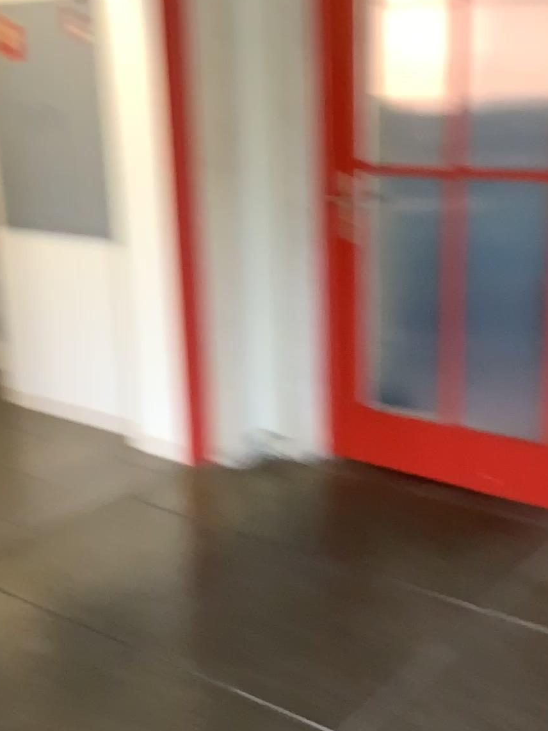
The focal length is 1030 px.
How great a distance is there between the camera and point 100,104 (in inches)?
157

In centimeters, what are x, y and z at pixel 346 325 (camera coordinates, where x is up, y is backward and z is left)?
(15, -378, -26)

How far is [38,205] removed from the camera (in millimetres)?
4372

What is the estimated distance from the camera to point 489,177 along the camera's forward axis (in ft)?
10.8

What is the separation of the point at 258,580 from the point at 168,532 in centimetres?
48

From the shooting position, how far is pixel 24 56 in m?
4.20

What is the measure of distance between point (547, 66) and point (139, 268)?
1650 millimetres

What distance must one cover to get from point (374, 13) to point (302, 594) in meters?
1.91

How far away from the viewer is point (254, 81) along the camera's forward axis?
3.60 m

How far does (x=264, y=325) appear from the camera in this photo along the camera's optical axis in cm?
384

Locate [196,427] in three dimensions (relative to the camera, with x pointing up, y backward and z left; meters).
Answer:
(-0.23, -3.94, 0.29)

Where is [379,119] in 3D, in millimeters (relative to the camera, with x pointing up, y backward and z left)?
(843, -3546, -362)

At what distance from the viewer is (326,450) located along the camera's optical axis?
13.0ft

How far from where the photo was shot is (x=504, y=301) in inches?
133

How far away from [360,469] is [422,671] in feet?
4.58

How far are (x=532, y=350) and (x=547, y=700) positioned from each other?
132 cm

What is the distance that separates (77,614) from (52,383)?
192cm

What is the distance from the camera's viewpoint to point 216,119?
3.61 m
